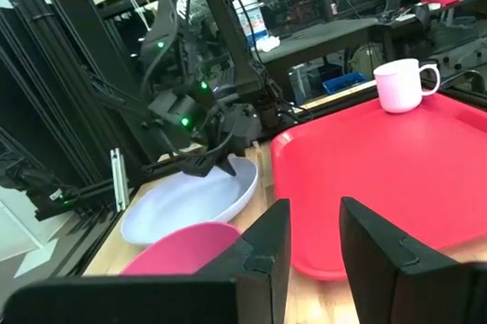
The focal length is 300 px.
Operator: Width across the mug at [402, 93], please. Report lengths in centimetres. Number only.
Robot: 12.2
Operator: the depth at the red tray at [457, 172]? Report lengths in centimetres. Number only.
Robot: 40.3
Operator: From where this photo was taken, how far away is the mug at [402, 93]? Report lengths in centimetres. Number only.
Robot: 59.2
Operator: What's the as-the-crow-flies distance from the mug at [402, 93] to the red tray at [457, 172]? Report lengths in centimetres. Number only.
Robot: 23.8
